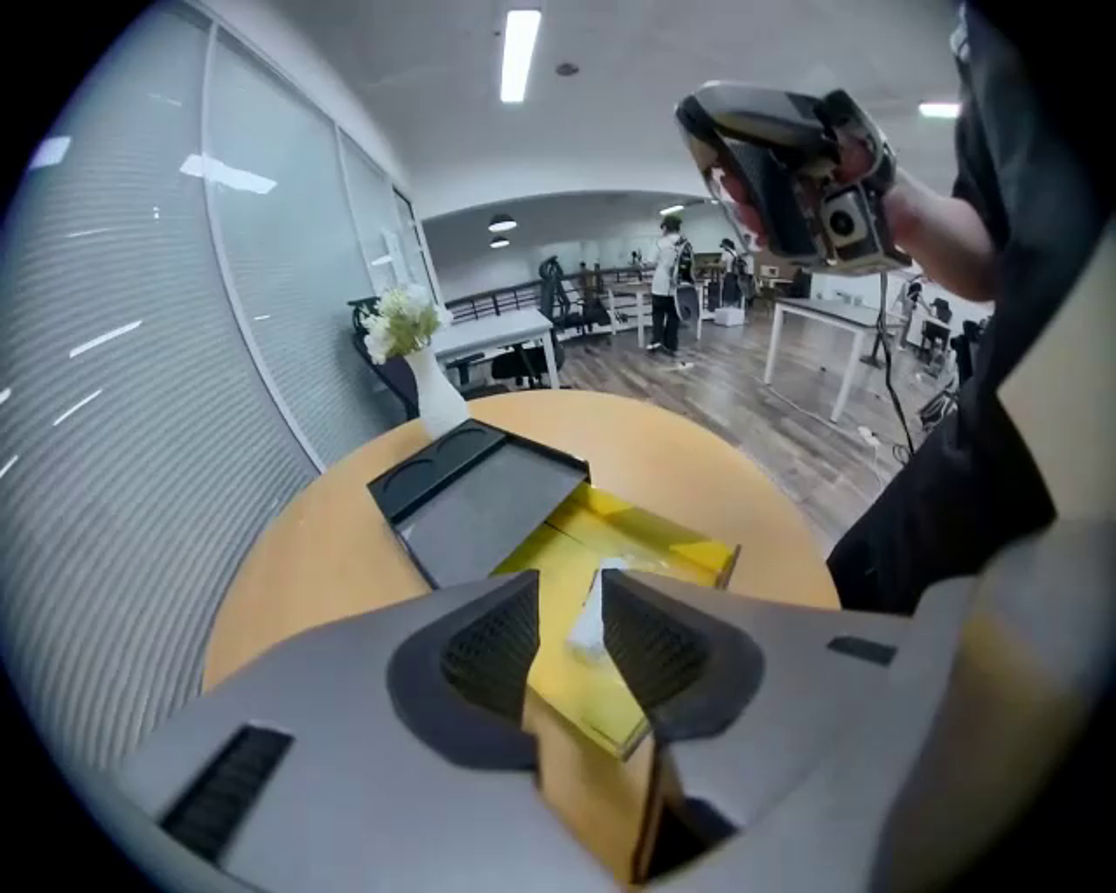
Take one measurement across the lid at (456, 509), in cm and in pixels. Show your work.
Physical span ≈ 21.1 cm
Edge pixels: (404, 544), (548, 449)
Apparent span = √((548 − 404)² + (544 − 449)²) = 173 px
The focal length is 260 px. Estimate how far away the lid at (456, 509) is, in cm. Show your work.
Distance = focal length × physical span / apparent span = 260 × 21.1 / 173 = 31.7 cm
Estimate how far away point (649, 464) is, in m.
0.396
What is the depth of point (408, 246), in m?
2.096
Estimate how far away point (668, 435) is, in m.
0.446
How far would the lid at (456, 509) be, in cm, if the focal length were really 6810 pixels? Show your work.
Distance = focal length × physical span / apparent span = 6810 × 21.1 / 173 = 830.6 cm
